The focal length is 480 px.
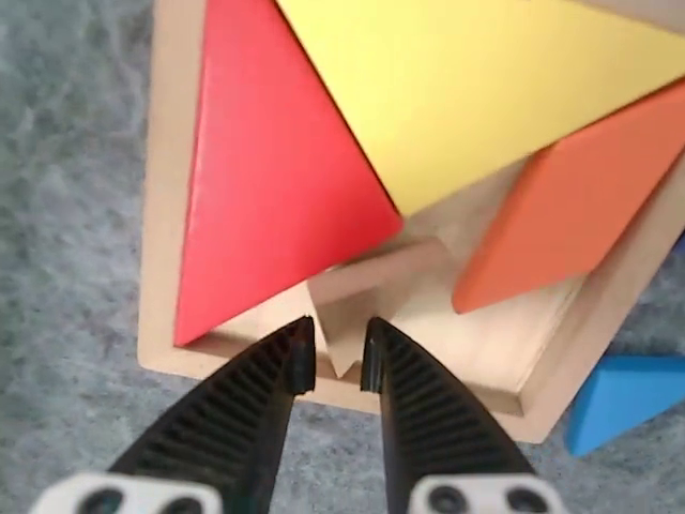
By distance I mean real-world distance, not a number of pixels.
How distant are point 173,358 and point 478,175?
94 millimetres

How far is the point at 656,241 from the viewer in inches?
4.48

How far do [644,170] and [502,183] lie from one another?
29 millimetres

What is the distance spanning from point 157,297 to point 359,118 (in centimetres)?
7.0

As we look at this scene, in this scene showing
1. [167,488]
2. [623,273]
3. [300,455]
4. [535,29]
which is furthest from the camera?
[300,455]

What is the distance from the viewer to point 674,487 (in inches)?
6.50

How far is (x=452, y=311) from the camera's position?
13.2 cm

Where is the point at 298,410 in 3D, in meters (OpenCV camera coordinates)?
(-0.013, 0.050, 0.155)

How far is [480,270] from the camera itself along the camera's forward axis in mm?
119

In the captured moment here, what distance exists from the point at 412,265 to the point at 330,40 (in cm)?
5.6

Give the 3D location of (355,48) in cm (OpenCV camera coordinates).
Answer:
(0.4, -4.0, 9.7)

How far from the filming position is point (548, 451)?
0.159 m

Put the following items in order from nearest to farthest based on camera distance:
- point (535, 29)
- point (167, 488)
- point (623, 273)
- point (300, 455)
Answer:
point (167, 488), point (535, 29), point (623, 273), point (300, 455)

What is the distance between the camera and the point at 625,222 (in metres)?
0.111

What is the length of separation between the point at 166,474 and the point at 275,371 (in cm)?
3.1

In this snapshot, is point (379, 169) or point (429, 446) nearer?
point (429, 446)

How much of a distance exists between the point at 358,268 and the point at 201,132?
0.049 metres

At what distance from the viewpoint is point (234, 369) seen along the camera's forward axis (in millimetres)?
102

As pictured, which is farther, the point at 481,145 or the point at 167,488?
the point at 481,145

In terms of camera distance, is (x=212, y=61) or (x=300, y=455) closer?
(x=212, y=61)

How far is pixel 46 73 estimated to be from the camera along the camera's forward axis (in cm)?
11.1

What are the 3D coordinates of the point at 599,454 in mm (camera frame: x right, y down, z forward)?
(85, 66, 159)

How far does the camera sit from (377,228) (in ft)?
0.382
